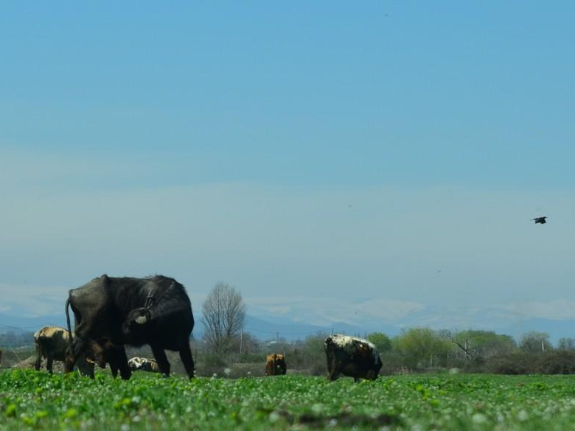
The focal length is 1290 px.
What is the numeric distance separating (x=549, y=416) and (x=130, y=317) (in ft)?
64.8

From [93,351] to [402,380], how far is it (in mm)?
9820

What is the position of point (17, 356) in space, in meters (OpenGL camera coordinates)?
(-12.77, -6.66, -61.25)

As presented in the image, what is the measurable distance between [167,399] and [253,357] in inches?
2285

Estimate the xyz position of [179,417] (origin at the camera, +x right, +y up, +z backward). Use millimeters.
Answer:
(-931, -1744, -11152)

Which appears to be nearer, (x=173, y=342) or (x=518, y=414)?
(x=518, y=414)

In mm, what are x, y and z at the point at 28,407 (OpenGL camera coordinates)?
(-2567, -1900, -12831)

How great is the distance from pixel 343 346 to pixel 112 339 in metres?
5.33

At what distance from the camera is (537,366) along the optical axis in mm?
59952

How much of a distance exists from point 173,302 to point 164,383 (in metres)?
11.8

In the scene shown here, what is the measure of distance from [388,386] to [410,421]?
6.35 meters

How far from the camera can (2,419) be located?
1189cm

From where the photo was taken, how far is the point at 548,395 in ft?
48.3

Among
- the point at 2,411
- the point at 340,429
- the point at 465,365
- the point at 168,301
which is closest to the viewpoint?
the point at 340,429

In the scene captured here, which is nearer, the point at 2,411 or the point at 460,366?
the point at 2,411

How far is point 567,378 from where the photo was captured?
36.2 metres

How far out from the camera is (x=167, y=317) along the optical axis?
1157 inches

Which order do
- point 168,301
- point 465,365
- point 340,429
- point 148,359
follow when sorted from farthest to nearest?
point 465,365 > point 148,359 > point 168,301 > point 340,429

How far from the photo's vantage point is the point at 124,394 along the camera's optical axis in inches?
525

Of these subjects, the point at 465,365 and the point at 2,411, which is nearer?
the point at 2,411

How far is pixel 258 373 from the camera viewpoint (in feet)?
177

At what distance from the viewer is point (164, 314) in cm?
2935

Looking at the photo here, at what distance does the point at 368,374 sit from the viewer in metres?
30.2
